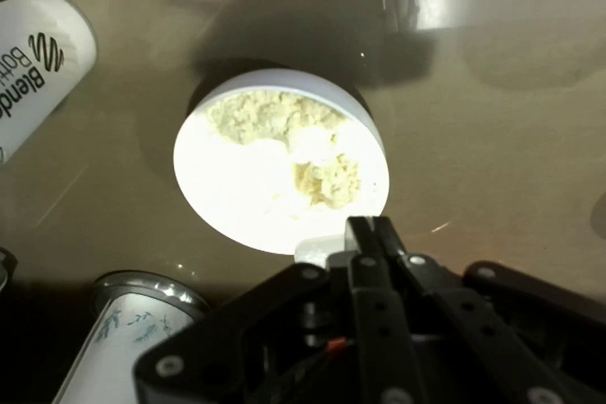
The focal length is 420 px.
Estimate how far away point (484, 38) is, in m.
0.292
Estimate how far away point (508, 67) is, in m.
0.304
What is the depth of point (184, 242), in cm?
49.2
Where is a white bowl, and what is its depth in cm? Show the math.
Pixel: (267, 233)
Edges: (185, 197), (372, 121)
Apparent size = √((372 − 185)² + (197 − 121)²) = 202 px
Real size ≈ 16.1 cm
Depth = focal length × real size / apparent size = 420 × 16.1 / 202 = 33.5 cm
